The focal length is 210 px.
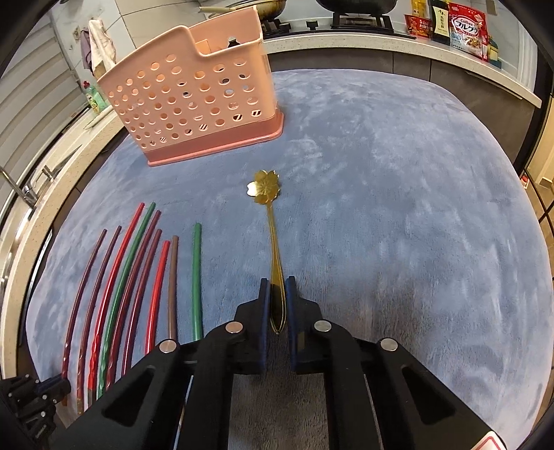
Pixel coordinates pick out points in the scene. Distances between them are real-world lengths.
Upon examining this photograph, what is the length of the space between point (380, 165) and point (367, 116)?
90mm

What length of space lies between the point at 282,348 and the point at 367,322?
4.9 cm

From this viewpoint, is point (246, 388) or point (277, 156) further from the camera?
point (277, 156)

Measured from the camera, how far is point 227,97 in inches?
6.57

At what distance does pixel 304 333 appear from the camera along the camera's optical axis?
0.078 metres

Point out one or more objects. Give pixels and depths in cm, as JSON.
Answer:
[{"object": "gold spoon", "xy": [274, 242], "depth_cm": 14.2}, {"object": "table", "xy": [398, 208], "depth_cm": 13.6}, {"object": "pink holder", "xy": [194, 104], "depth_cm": 17.0}]

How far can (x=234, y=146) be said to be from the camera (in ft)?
0.694

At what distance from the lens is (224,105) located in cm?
17.4

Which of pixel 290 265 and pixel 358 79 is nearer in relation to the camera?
pixel 290 265

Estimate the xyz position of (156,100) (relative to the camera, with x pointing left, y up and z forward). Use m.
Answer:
(0.122, 0.132, 0.159)

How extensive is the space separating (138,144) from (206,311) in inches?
8.94

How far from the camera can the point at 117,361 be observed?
112 mm

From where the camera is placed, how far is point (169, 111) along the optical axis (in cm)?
17.3

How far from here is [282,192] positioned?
0.164 m

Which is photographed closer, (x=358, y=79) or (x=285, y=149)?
(x=285, y=149)

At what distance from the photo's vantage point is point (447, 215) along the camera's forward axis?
12.3 centimetres

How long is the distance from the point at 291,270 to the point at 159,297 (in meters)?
0.099

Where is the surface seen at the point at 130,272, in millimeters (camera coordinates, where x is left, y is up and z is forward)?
(132, -35, 155)
